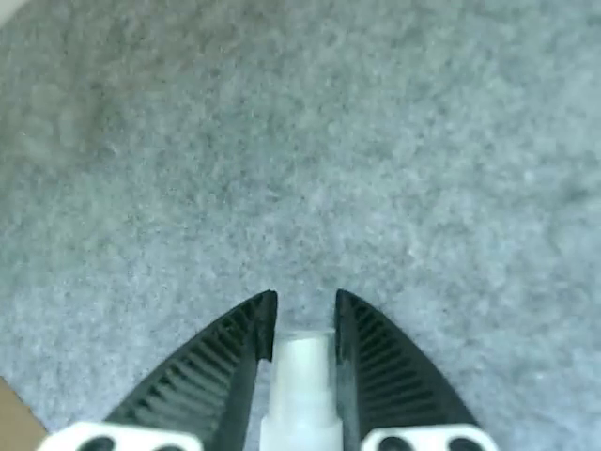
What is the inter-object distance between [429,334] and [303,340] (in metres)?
0.033

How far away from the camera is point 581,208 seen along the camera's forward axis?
0.095 meters

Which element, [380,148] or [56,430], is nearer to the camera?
[380,148]

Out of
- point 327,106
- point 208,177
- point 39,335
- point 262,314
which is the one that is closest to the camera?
point 262,314

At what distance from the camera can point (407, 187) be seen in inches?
4.53

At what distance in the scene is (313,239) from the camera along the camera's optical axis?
12.8 cm

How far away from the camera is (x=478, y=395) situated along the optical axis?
102mm

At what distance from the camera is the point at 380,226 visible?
0.118 m

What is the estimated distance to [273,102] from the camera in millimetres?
139

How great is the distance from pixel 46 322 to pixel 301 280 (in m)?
0.133

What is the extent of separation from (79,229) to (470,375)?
16.4cm

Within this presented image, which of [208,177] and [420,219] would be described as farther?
[208,177]

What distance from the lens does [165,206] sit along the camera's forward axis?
6.27 inches

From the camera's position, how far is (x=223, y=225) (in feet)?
0.475

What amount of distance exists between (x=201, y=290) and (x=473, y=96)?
0.343ft

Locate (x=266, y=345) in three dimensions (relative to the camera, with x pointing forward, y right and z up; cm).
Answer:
(10.7, -1.1, -3.0)

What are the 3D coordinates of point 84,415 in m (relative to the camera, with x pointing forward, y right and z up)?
(0.171, -0.091, -0.077)

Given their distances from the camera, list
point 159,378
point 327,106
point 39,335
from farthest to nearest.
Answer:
point 39,335 → point 327,106 → point 159,378

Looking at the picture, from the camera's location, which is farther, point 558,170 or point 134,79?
point 134,79

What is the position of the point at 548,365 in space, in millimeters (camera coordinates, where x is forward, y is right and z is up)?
(96, 54, -31)

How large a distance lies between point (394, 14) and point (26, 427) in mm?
213

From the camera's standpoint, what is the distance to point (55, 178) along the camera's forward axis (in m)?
0.195

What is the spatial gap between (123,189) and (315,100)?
9.0 centimetres
